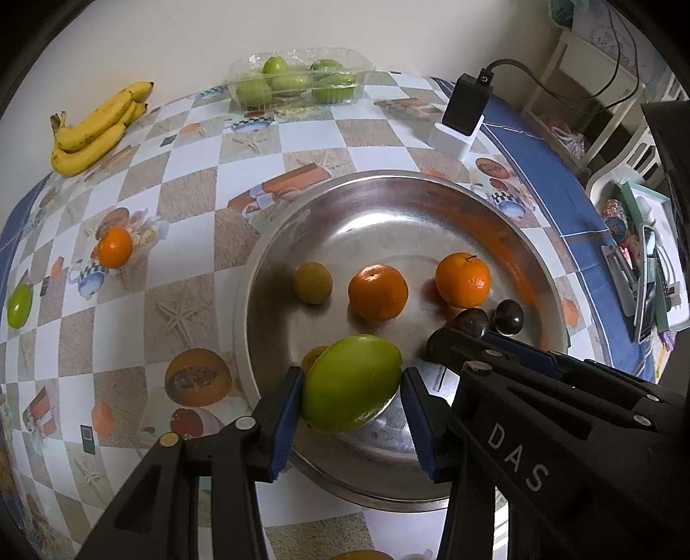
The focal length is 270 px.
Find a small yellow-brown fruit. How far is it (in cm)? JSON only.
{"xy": [313, 283], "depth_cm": 16.4}
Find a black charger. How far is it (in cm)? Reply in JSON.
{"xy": [468, 102], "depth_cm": 19.8}
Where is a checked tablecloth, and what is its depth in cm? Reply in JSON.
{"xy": [181, 189], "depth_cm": 20.5}
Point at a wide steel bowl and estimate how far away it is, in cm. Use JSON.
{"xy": [388, 203], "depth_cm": 20.1}
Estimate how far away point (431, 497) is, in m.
0.114
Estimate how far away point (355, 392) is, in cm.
10.2
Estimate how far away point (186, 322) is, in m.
0.165
